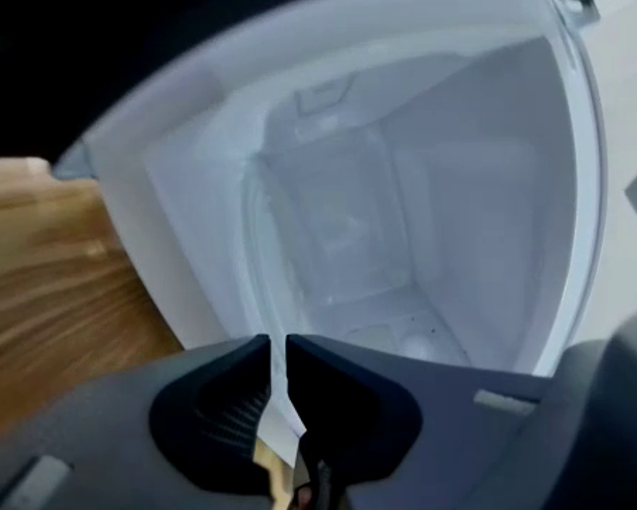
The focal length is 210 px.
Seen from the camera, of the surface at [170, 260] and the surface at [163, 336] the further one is the surface at [163, 336].
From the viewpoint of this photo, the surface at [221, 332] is three inches away.
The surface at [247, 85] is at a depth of two inches.
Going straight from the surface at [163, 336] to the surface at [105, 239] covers two inches.
